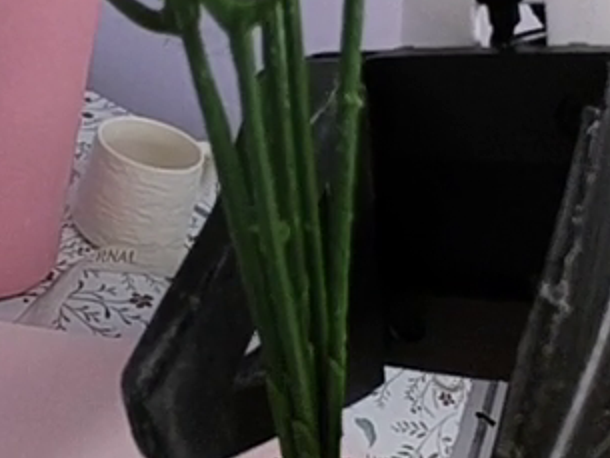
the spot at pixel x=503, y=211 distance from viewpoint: 12.6 cm
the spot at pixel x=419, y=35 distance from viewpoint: 14.3 cm
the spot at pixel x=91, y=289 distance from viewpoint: 49.3 cm
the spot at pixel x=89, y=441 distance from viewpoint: 37.8 cm
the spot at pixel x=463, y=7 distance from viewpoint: 13.1 cm
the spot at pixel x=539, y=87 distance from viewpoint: 11.3 cm
